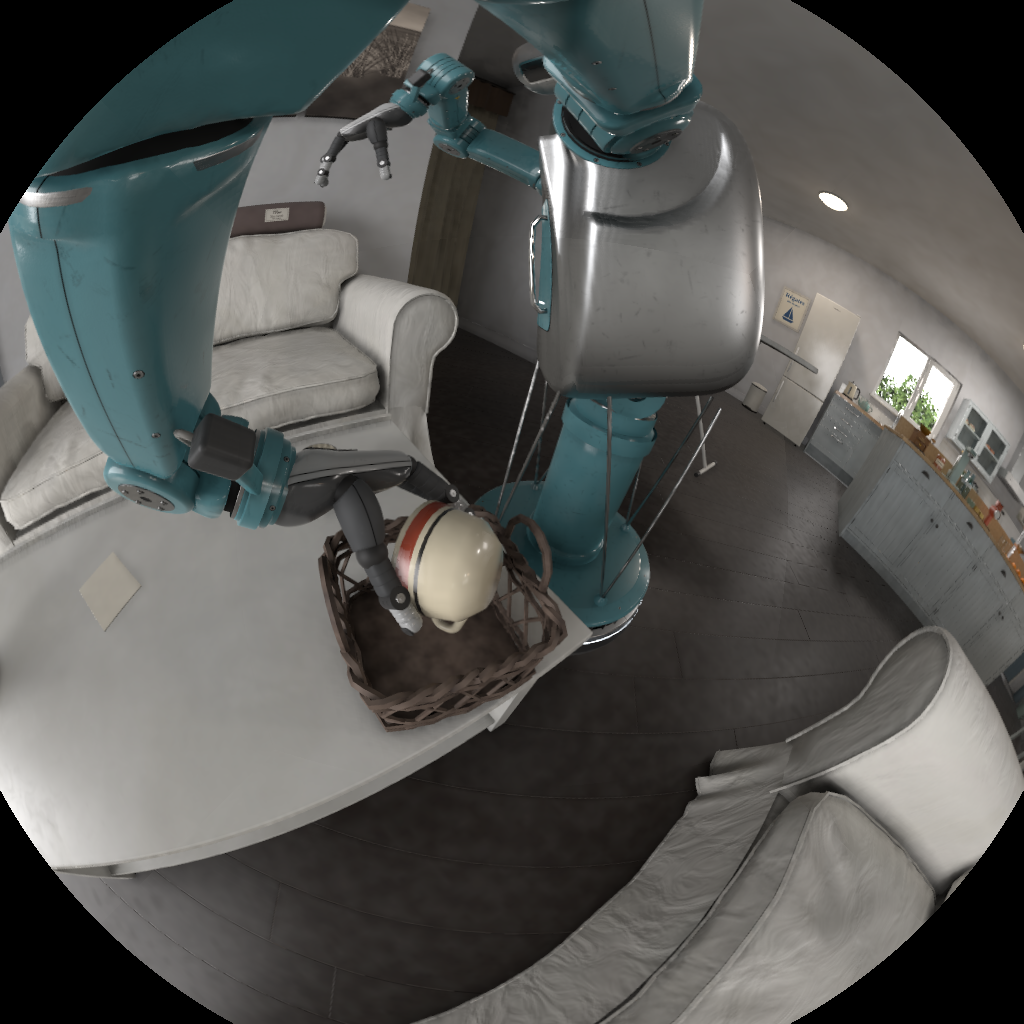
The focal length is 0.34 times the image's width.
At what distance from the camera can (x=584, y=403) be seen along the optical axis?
0.546m

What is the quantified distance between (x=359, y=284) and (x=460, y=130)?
824mm

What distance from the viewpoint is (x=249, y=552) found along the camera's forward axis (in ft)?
1.228

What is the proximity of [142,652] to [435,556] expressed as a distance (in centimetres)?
40.4

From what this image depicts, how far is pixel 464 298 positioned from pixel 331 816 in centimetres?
382.9

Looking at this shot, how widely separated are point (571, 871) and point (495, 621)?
0.617 meters

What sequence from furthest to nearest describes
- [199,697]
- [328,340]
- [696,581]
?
1. [696,581]
2. [328,340]
3. [199,697]

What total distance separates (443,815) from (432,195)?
12.581 ft

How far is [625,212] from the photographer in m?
0.249

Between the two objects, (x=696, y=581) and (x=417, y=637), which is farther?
(x=696, y=581)

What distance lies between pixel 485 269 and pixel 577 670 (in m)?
3.309

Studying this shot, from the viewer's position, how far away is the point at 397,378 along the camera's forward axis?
0.967 metres

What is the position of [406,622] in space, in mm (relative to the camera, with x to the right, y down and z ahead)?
(-72, 76, 225)

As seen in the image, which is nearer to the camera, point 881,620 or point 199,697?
point 199,697

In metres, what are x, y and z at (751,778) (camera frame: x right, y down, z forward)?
(0.490, 0.546, 0.451)

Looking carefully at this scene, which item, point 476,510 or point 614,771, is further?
point 614,771

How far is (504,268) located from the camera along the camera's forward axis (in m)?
2.567

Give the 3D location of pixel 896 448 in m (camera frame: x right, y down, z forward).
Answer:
(2.635, -0.435, 1.328)

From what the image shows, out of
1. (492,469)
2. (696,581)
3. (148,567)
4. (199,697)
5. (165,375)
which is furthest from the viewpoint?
(492,469)

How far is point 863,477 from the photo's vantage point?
186.1 cm

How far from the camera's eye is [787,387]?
307.2 centimetres

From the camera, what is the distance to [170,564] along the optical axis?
0.315m

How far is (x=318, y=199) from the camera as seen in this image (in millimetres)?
941
